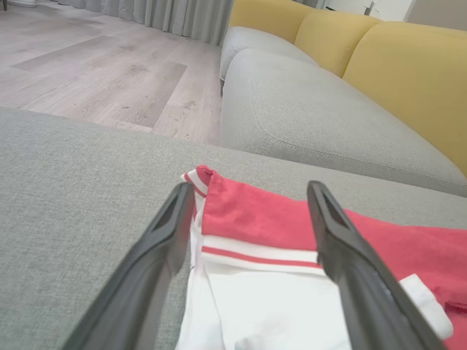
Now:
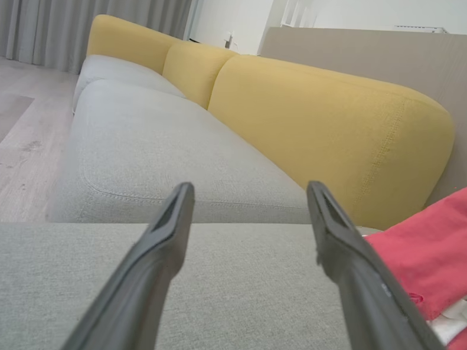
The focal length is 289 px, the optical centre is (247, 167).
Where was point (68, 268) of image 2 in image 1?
[290, 182]
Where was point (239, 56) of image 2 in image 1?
[384, 23]
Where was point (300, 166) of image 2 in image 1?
[452, 142]
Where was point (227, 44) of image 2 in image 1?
[367, 11]
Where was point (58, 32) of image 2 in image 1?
[204, 6]
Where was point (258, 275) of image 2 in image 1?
[437, 221]
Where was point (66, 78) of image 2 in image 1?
[208, 48]
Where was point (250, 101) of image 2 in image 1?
[395, 72]
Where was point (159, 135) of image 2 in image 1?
[313, 98]
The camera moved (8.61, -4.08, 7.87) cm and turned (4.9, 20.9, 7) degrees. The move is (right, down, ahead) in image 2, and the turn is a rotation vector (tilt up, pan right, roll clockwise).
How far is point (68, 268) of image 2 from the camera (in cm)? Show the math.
In image 1: (290, 182)
Lens distortion: small
Corrected for the turn = (290, 182) rotated by (-4.9, -20.9, -7) degrees = (187, 209)
Parallax in x = 187 - 68 = 119 px
Pixels from centre = 187 - 247 = -60 px
Depth = (focal length * move right - pixels from centre * move ahead) / parallax = (289 * 8.61 - (-60) * 7.87) / 119 = (2488.29 - (-472.2)) / 119 = 2960.49 / 119 = 24.9 cm
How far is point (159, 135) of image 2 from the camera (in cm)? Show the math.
In image 1: (313, 98)
Lens distortion: small
Corrected for the turn = (313, 98) rotated by (-4.9, -20.9, -7) degrees = (199, 124)
Parallax in x = 199 - 159 = 40 px
Pixels from centre = 199 - 247 = -48 px
Depth = (focal length * move right - pixels from centre * move ahead) / parallax = (289 * 8.61 - (-48) * 7.87) / 40 = (2488.29 - (-377.76)) / 40 = 2866.05 / 40 = 71.7 cm
